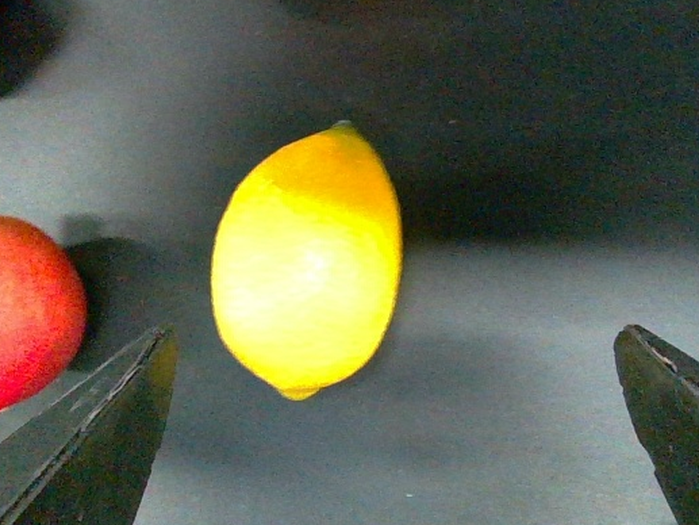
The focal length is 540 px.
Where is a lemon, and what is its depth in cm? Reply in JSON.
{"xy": [307, 253], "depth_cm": 15.6}
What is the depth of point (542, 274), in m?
0.190
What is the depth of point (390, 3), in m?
0.219
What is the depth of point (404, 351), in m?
0.198
